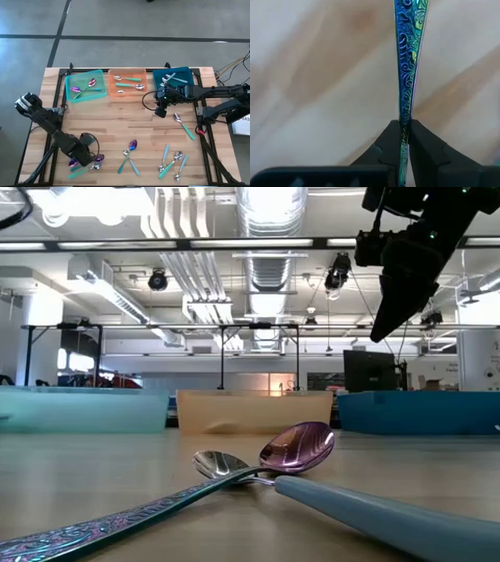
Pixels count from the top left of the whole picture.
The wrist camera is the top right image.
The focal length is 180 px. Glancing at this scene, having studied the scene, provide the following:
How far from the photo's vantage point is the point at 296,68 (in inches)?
4.81

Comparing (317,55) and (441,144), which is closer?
(441,144)

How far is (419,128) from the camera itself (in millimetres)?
90

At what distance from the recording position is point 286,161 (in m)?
0.143

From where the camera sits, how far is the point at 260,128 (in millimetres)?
136

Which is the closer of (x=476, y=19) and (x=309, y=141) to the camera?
(x=476, y=19)

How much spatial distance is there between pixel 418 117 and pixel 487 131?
5.2 cm

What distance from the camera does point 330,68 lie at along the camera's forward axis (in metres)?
0.121

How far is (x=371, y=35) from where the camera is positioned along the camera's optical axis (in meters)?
0.113

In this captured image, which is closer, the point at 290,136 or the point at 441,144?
the point at 441,144

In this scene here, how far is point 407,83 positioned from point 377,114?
4.6cm

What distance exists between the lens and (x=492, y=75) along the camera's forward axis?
11.4cm

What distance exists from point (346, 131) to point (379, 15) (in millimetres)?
82

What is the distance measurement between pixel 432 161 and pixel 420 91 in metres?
0.067

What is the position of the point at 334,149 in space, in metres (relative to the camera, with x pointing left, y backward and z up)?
(0.030, -0.137, -0.042)

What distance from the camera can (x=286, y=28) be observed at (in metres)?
0.116

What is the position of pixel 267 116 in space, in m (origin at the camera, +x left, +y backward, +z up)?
(0.076, -0.133, -0.017)

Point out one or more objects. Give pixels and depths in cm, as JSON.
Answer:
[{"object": "iridescent blue-green patterned handle", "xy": [404, 66], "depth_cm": 8.5}]
